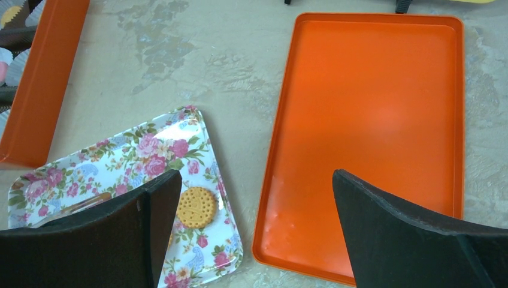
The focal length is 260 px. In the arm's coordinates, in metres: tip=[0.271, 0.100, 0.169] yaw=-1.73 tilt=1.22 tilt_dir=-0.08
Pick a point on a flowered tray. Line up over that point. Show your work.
Flowered tray: pixel (166, 144)
Where the gripper would land: (287, 204)
Offset right in the picture: about -0.156 m
Offset up in the picture: about 0.081 m
Picture right, in the arm's axes = (cos(yaw), sin(yaw)) = (cos(-1.73), sin(-1.73)) = (-0.159, -0.987)
Picture up, in the arm's axes = (-sin(yaw), cos(yaw)) = (0.987, -0.159)
Move = offset right * picture right + offset up * picture up = -0.156 * (-0.159, -0.987) + 0.081 * (0.987, -0.159) = (0.105, 0.141) m
New position = tip + move = (0.271, 0.100) + (0.105, 0.141) = (0.376, 0.241) m
Distance to move = sqrt(0.105^2 + 0.141^2) = 0.176 m
Already lined up (within 0.02 m)? 0.176 >= 0.02, so no
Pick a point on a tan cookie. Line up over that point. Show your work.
Tan cookie: pixel (196, 205)
Where the gripper would land: (287, 204)
Offset right in the picture: about -0.103 m
Offset up in the picture: about 0.000 m
Picture right, in the arm's axes = (cos(yaw), sin(yaw)) = (cos(-1.73), sin(-1.73)) = (-0.159, -0.987)
Picture up, in the arm's axes = (-sin(yaw), cos(yaw)) = (0.987, -0.159)
Move = offset right * picture right + offset up * picture up = -0.103 * (-0.159, -0.987) + 0.000 * (0.987, -0.159) = (0.016, 0.102) m
New position = tip + move = (0.271, 0.100) + (0.016, 0.102) = (0.287, 0.202) m
Distance to move = sqrt(0.016^2 + 0.102^2) = 0.103 m
Already lined up (within 0.02 m)? 0.103 >= 0.02, so no
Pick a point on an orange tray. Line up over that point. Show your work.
Orange tray: pixel (369, 121)
Where the gripper would land: (287, 204)
Offset right in the picture: about 0.101 m
Offset up in the picture: about 0.093 m
Picture right, in the arm's axes = (cos(yaw), sin(yaw)) = (cos(-1.73), sin(-1.73)) = (-0.159, -0.987)
Picture up, in the arm's axes = (-sin(yaw), cos(yaw)) = (0.987, -0.159)
Move = offset right * picture right + offset up * picture up = 0.101 * (-0.159, -0.987) + 0.093 * (0.987, -0.159) = (0.076, -0.114) m
New position = tip + move = (0.271, 0.100) + (0.076, -0.114) = (0.347, -0.014) m
Distance to move = sqrt(0.076^2 + (-0.114)^2) = 0.137 m
Already lined up (within 0.02 m)? 0.137 >= 0.02, so no
